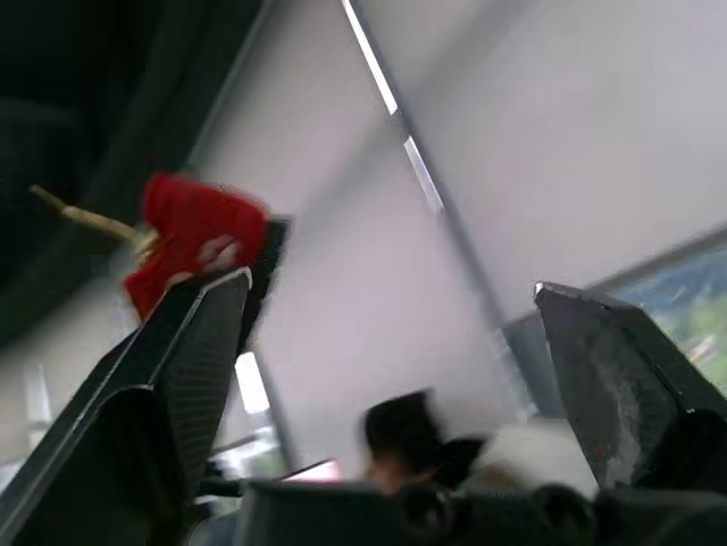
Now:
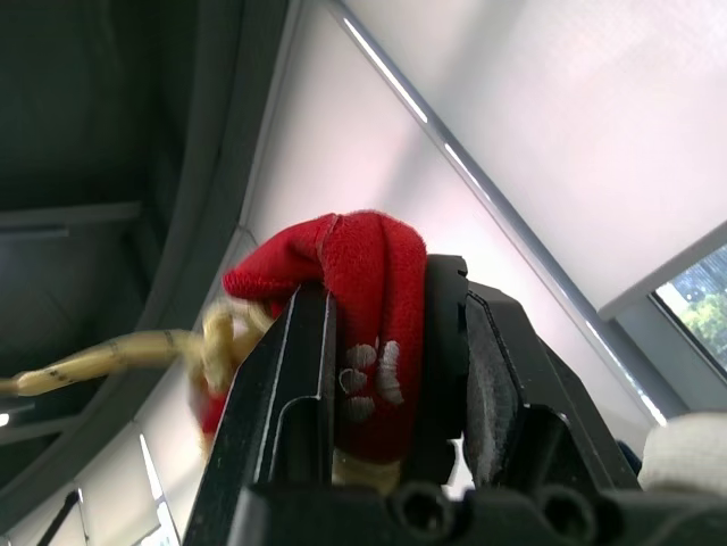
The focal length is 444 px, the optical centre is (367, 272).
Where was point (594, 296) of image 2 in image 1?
[505, 306]
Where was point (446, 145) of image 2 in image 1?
[410, 137]
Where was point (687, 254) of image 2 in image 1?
[587, 287]
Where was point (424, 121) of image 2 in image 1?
[391, 111]
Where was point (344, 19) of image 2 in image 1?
out of view
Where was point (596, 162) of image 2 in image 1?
[534, 189]
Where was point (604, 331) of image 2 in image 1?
[507, 338]
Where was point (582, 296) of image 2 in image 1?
[495, 304]
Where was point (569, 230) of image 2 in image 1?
[498, 244]
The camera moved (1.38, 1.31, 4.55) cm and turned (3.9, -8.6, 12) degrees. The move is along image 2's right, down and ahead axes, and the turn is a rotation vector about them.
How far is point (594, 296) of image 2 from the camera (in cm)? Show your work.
Same point in image 1: (505, 306)
Lens distortion: small
Corrected for the turn = (505, 306) rotated by (-3.9, 8.6, -12) degrees = (591, 301)
Shift in y = 301 - 296 = 5 px, too small to triangulate
Estimated depth ≈ 89.8 cm
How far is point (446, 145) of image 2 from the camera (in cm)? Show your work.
Same point in image 1: (410, 137)
Lens distortion: small
Corrected for the turn = (410, 137) rotated by (-3.9, 8.6, -12) degrees = (450, 154)
Shift in y = 154 - 145 = 9 px, too small to triangulate
Estimated depth ≈ 107.2 cm
